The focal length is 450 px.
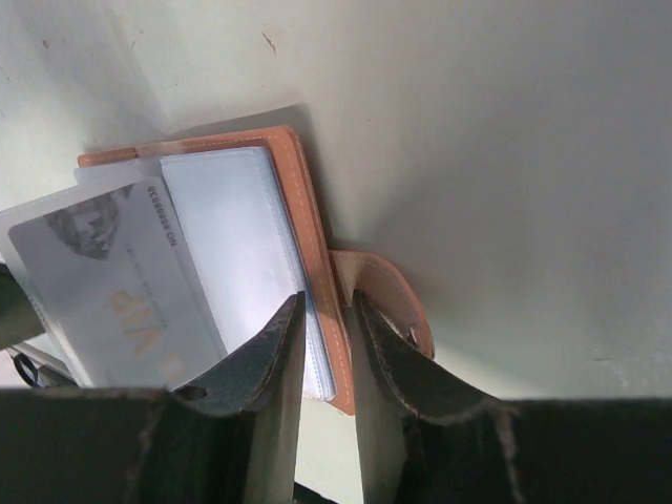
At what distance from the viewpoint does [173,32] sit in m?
0.148

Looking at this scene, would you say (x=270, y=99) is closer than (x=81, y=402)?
No

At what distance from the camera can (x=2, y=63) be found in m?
0.244

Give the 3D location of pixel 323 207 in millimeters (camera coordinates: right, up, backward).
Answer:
(-4, 14, -141)

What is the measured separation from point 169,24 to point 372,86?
0.081 m

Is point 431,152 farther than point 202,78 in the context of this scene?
No

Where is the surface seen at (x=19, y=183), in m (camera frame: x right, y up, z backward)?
(-0.223, 0.048, -0.314)

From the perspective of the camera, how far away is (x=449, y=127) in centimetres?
10.5

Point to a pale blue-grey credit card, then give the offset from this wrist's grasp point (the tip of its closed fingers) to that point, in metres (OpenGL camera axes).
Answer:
(108, 299), offset (-0.080, 0.000, -0.014)

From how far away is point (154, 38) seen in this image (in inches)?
6.11

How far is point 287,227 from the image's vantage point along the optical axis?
14.3 centimetres

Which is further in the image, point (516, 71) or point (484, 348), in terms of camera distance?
point (484, 348)

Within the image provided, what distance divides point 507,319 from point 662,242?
0.040 metres

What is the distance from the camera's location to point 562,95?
0.287ft

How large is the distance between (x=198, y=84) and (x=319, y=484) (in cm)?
19.3

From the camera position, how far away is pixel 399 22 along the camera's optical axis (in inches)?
3.98

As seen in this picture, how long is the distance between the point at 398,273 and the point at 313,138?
0.046m

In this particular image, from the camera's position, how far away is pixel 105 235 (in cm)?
16.1
